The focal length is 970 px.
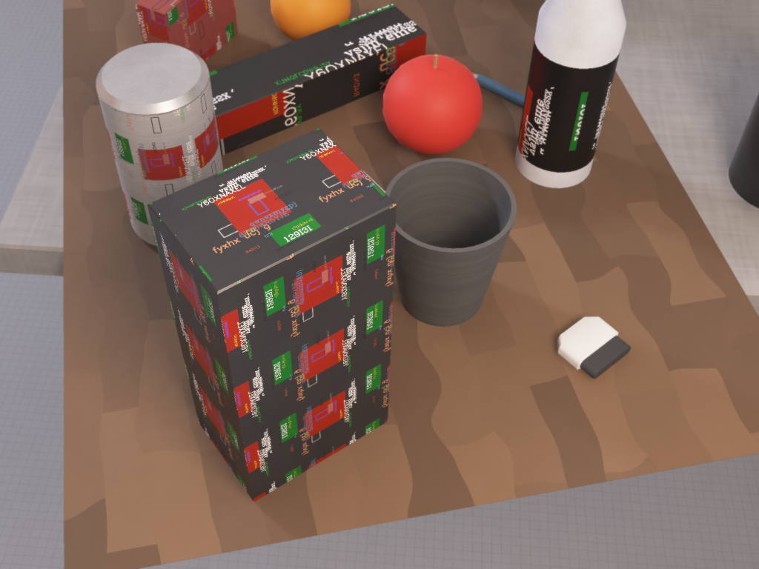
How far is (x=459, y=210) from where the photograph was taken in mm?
609

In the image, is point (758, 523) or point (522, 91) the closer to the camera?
point (522, 91)

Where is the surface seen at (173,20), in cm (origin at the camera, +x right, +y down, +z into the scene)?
(-15.2, -19.4, 71.7)

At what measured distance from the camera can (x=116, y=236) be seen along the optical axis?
0.65m

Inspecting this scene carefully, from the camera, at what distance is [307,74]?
0.71 metres

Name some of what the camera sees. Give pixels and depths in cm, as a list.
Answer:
- can (158, 124): 56.2 cm

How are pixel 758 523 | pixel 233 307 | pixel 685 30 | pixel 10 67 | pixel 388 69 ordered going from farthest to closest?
pixel 10 67 > pixel 758 523 > pixel 685 30 > pixel 388 69 > pixel 233 307

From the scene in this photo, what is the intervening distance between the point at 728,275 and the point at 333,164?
0.32 metres

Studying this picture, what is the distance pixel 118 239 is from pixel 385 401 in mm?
229

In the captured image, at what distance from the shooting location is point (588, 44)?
59.7 cm

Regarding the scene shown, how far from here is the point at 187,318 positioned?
18.08 inches

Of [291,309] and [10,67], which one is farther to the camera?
[10,67]

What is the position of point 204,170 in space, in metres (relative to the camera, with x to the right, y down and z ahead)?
(-0.108, -0.071, 0.606)

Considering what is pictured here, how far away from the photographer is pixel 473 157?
0.71m

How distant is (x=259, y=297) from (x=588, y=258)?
0.997 ft

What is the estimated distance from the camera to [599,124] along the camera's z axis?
659 mm

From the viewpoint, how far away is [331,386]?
1.631ft

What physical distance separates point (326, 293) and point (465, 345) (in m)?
0.18
